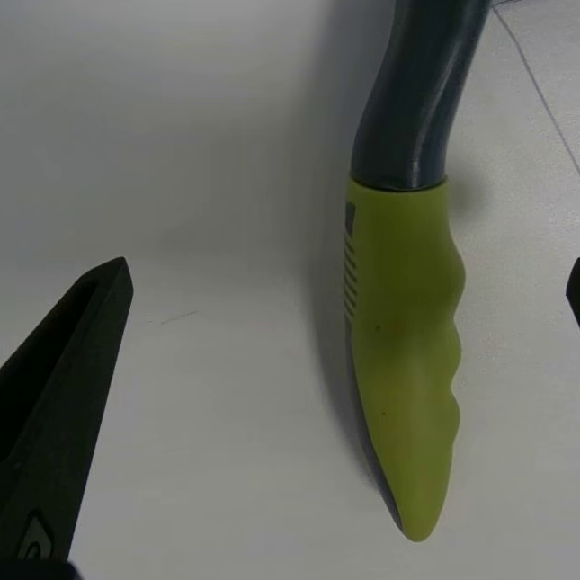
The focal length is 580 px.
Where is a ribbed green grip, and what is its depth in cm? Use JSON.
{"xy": [402, 258], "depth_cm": 12.6}
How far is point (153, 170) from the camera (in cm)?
15.0
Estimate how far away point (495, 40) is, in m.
0.137
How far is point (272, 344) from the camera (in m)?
0.170
